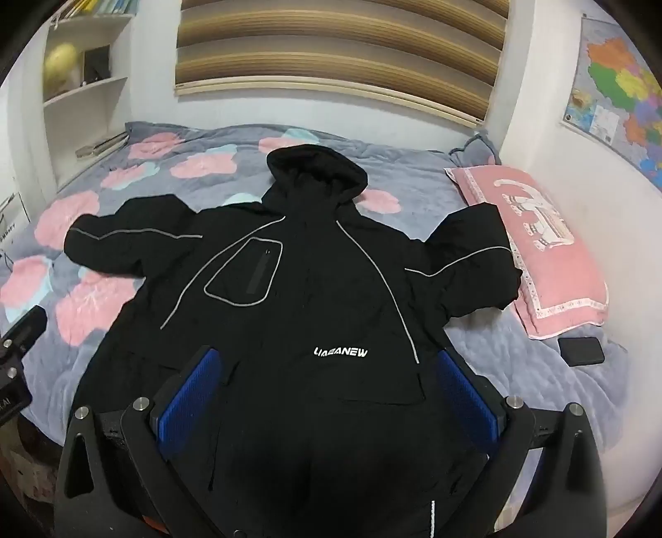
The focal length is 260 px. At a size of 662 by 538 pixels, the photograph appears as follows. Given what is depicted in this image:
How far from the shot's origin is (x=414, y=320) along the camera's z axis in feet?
1.28

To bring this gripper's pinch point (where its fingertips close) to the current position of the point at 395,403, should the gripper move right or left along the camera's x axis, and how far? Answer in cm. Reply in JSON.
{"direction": "right", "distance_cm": 8.1}

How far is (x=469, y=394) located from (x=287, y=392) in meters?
0.25

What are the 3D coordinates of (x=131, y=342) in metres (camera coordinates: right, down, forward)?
(-0.281, 0.097, 0.272)

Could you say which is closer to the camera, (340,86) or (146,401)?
(146,401)

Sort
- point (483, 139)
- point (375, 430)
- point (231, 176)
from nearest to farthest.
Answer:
point (375, 430) < point (231, 176) < point (483, 139)

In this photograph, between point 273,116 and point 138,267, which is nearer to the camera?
point 138,267

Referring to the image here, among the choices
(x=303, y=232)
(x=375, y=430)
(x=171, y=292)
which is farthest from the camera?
(x=303, y=232)

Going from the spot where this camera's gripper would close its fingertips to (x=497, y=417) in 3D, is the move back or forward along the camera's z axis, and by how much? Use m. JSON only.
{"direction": "back", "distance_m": 0.072}

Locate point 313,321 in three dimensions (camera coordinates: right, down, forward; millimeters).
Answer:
(-22, 69, 366)

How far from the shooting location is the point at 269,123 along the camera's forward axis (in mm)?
949

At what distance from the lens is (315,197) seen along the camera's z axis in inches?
23.86

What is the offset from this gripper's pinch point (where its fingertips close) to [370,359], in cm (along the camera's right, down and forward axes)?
(5.4, 7.7, 19.6)

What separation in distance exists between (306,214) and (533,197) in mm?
720

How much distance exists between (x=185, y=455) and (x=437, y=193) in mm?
922

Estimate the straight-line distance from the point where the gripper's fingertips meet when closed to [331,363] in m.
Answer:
0.20

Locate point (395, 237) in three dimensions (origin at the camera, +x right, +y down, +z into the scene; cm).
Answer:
(14.6, -8.0, 54.5)

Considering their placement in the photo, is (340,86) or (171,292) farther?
(340,86)

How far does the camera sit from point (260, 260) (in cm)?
45.0

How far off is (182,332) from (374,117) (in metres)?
1.04

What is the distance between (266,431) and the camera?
23.7 cm

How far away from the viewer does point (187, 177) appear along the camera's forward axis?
2.125 ft

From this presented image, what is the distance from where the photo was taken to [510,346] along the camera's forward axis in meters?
0.38

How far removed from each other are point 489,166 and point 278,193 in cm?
78.2

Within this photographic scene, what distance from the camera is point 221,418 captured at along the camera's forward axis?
238mm

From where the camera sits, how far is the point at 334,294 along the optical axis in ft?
1.36

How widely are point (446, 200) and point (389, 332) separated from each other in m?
0.59
